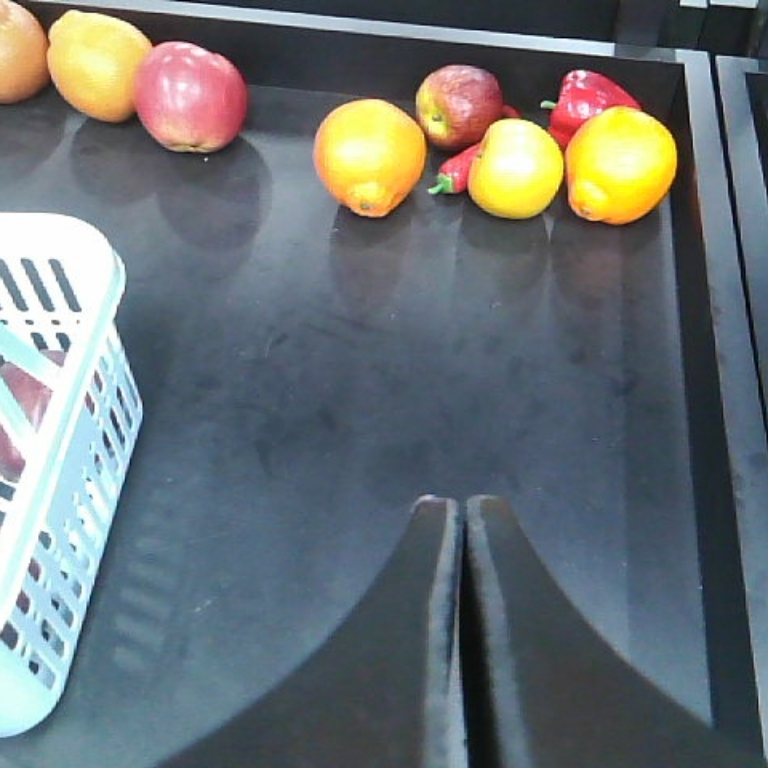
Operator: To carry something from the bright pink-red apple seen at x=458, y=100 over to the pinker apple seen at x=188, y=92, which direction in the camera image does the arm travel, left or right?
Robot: Left
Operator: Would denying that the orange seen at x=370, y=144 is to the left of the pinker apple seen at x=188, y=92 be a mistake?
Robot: No
